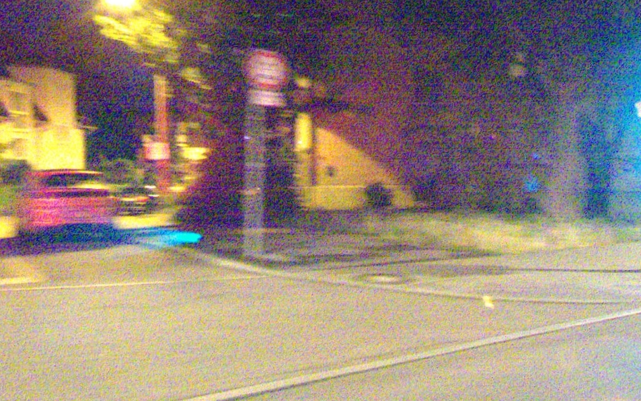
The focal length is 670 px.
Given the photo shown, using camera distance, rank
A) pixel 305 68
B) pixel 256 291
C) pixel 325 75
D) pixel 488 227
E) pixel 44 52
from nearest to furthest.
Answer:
pixel 256 291 → pixel 488 227 → pixel 305 68 → pixel 325 75 → pixel 44 52

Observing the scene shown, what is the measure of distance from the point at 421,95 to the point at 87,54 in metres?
48.8

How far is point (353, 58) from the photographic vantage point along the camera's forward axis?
26979 mm

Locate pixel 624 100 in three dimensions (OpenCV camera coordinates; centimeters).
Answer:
(1004, -316, 2154)

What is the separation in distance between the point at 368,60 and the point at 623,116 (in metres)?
10.1

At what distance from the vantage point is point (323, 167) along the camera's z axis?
2731cm

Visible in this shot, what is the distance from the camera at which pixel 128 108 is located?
7224 centimetres

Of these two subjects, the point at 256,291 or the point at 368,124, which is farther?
the point at 368,124

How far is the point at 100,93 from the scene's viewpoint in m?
71.5

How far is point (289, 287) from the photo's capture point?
8.34 metres

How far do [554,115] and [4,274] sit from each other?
13.4m

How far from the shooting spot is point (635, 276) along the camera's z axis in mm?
10057

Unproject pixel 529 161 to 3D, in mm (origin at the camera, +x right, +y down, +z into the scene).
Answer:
(7851, -1433, 24762)

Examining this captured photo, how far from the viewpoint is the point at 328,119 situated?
27165 mm

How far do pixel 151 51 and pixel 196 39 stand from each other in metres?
1.70

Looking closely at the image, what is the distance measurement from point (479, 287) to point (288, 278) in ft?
8.23

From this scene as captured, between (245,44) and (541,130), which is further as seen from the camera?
(541,130)

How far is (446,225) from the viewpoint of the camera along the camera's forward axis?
1342 cm

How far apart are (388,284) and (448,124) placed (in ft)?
64.0

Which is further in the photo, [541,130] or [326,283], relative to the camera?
[541,130]

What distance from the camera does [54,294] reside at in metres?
7.81

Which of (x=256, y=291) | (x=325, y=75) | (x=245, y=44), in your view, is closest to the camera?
(x=256, y=291)

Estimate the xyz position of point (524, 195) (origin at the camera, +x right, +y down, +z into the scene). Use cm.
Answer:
(773, -19, 2497)
